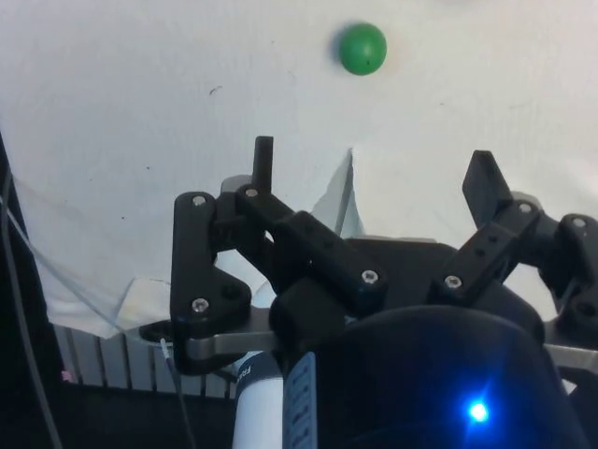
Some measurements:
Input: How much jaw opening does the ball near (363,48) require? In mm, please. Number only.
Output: 40
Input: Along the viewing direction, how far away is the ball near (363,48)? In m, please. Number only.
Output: 0.487
